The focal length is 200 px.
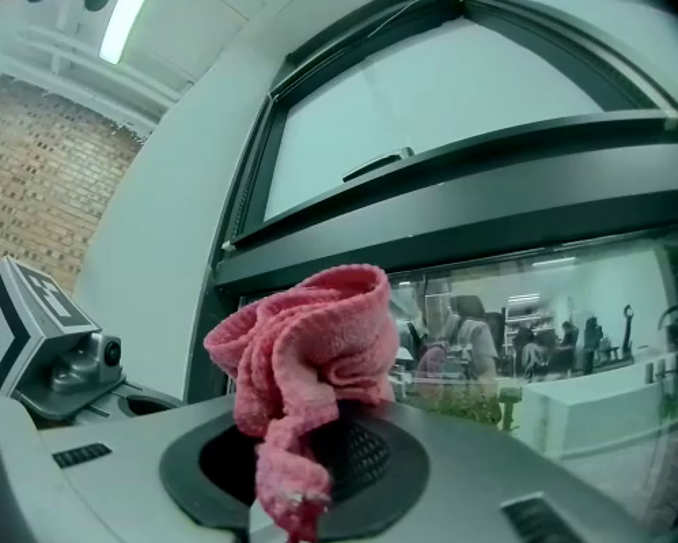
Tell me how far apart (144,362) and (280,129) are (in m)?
0.89

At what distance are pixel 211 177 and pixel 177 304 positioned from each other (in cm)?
39.0

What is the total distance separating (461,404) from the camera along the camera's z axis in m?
0.22

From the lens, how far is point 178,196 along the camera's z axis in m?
0.43

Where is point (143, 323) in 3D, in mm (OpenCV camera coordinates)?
(-415, 106, 308)

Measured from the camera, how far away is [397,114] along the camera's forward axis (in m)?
0.41

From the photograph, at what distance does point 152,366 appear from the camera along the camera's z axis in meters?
0.30

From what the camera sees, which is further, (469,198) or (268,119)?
(268,119)

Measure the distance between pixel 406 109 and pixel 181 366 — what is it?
2.542ft

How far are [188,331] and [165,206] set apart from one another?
0.32 metres

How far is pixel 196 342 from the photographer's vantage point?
0.37m

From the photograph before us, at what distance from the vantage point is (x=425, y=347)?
0.883 ft

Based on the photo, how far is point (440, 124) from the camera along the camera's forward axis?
13.26 inches

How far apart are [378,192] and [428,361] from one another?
0.807 ft

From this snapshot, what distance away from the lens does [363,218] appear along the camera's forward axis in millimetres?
284

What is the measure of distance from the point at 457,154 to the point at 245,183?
1.790 feet

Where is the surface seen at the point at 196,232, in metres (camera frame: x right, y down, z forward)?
(-0.369, -0.111, 0.453)

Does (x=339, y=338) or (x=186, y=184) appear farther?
(x=186, y=184)

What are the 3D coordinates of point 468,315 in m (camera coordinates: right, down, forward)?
(0.175, 0.055, 0.256)

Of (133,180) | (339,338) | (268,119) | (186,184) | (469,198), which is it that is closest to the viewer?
(339,338)

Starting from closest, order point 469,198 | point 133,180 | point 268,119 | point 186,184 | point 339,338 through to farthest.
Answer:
point 339,338, point 469,198, point 133,180, point 186,184, point 268,119

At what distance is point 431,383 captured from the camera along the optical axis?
24.9 cm

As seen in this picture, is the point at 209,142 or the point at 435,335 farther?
the point at 209,142
